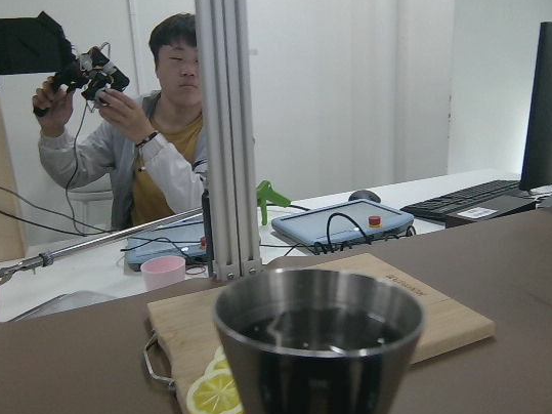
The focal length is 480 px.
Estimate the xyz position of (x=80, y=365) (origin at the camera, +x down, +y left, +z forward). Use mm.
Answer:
(168, 207, 500)

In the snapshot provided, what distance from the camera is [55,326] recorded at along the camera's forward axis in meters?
0.584

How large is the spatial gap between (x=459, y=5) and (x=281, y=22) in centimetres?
91.8

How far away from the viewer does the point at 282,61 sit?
8.779 ft

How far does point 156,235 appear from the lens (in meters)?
1.140

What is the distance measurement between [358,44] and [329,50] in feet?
0.576

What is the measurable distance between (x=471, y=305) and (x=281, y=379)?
1.720ft

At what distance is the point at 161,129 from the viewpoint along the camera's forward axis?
140.0cm

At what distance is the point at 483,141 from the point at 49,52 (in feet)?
6.876

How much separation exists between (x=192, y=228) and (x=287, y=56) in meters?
1.772

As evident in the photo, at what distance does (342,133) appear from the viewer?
292.5cm

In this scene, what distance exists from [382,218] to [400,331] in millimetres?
1077

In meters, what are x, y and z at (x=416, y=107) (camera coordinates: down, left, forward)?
(-0.522, -0.733, 2.506)

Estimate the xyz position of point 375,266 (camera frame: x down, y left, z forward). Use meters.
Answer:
(0.083, -0.138, 0.664)

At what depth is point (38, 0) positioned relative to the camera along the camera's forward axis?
2156mm

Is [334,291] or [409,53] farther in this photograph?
[409,53]

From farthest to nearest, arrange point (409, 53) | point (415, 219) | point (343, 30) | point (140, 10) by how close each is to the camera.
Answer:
point (343, 30) > point (409, 53) > point (140, 10) > point (415, 219)

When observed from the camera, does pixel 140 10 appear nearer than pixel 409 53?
Yes

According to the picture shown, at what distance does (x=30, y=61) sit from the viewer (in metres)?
1.065

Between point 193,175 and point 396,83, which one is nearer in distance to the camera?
point 193,175

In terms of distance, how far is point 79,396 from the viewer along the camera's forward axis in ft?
1.478

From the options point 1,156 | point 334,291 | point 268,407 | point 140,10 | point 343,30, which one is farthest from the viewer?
point 343,30

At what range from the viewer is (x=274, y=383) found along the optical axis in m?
0.115
